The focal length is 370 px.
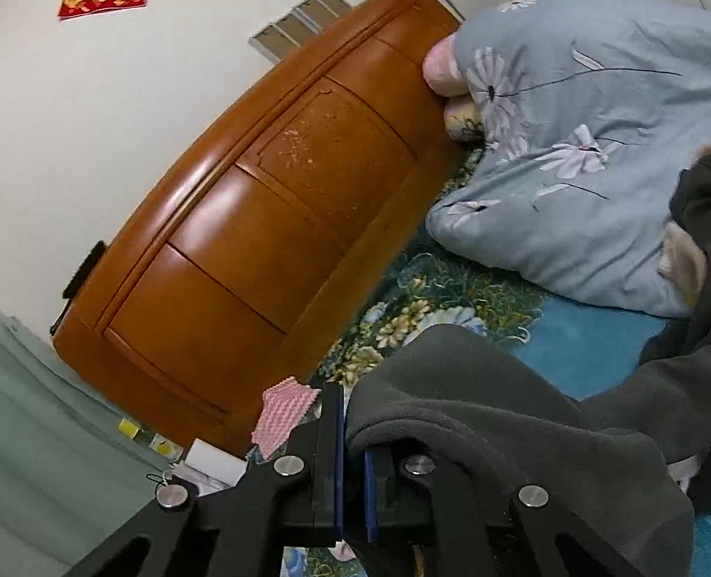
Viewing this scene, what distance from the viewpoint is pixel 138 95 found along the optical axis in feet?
2.775

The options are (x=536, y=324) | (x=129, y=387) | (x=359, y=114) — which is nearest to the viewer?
(x=536, y=324)

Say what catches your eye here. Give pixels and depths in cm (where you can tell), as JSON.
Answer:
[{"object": "dark grey garment", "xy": [498, 426]}, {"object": "wooden headboard", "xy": [274, 221], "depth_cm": 90.3}, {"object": "blue bed sheet", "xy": [606, 341], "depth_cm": 42.4}, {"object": "pale blue floral quilt", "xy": [618, 124], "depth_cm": 52.0}]

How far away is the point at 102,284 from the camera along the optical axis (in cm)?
76.6

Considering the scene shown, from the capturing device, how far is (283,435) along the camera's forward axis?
0.839 metres

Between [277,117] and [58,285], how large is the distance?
0.798 metres

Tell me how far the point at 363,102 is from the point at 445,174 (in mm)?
338

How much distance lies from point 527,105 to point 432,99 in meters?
0.448

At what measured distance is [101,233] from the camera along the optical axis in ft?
2.852

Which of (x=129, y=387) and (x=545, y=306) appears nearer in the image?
(x=545, y=306)

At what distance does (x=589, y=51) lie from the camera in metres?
0.500

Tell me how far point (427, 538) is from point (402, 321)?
2.525 ft

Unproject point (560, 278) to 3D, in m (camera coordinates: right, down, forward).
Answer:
(0.302, -0.016, 0.488)

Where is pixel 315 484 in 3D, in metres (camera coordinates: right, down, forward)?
(-0.008, 0.042, 0.071)

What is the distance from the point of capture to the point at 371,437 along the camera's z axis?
83 mm

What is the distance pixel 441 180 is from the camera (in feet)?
3.598

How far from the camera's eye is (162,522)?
0.053 meters

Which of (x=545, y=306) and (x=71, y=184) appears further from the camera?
(x=71, y=184)
